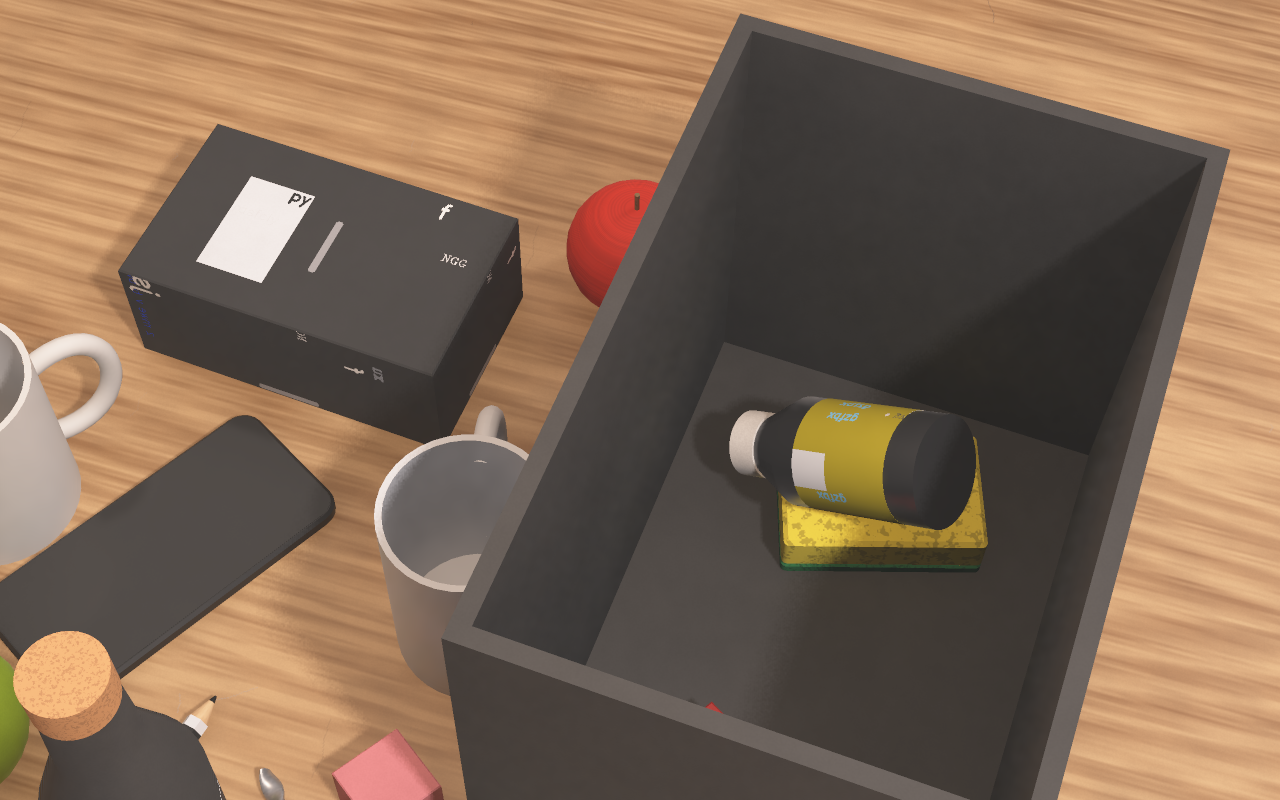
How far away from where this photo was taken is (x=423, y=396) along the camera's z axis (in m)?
0.882

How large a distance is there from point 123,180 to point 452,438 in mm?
311

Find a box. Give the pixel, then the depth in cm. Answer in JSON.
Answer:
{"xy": [326, 284], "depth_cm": 89.1}

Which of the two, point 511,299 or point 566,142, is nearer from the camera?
point 511,299

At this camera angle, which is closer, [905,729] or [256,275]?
[905,729]

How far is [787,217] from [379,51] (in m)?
0.313

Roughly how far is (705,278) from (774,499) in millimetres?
121

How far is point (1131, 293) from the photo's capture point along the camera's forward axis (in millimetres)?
815

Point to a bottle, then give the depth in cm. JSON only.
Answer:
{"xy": [861, 459], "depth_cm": 81.1}

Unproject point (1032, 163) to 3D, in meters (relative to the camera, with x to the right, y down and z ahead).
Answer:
(0.158, -0.095, 0.774)

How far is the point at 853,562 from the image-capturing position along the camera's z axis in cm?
87.3

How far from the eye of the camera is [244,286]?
89.0cm

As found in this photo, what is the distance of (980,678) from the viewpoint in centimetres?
85.3

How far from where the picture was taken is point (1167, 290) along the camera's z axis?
72.2 centimetres

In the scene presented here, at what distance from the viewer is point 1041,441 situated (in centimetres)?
92.2

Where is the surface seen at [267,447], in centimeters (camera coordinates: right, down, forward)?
(-17.6, 2.3, 90.8)

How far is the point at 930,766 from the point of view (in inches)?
32.66

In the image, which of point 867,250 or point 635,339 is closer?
point 635,339

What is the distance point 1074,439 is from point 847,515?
0.126 m
